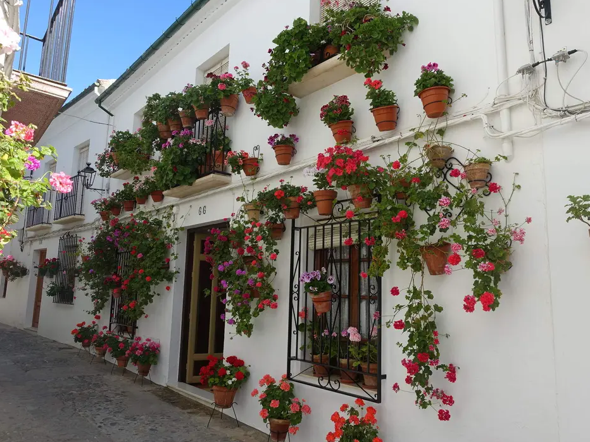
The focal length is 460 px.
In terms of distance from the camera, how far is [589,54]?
3010 millimetres

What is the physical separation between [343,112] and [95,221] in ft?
24.2

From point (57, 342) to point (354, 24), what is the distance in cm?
1079

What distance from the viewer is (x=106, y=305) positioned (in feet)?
30.6

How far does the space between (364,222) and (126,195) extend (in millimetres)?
5715

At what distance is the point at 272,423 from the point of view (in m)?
4.55

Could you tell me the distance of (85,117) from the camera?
1176cm

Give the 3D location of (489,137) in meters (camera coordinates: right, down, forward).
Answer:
(1.46, -0.63, 3.46)

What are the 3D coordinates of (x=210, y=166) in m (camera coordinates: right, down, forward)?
(-1.21, -0.78, 6.61)

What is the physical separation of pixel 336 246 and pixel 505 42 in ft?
7.85

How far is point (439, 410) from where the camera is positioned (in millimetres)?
3410

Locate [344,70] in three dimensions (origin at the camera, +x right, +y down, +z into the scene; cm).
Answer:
(50, -151, 462)

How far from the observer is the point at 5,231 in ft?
11.5

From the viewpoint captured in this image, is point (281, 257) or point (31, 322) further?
point (31, 322)

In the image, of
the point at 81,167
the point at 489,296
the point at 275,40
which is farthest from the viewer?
the point at 81,167

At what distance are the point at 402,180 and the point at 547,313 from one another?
141 centimetres

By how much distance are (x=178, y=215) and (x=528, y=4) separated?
5621mm

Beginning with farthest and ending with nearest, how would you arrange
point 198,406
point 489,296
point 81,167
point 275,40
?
point 81,167
point 198,406
point 275,40
point 489,296

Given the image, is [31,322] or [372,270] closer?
[372,270]

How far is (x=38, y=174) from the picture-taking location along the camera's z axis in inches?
598

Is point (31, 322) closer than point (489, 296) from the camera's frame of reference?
No

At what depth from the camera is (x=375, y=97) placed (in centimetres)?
416

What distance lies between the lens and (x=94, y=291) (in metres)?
9.34
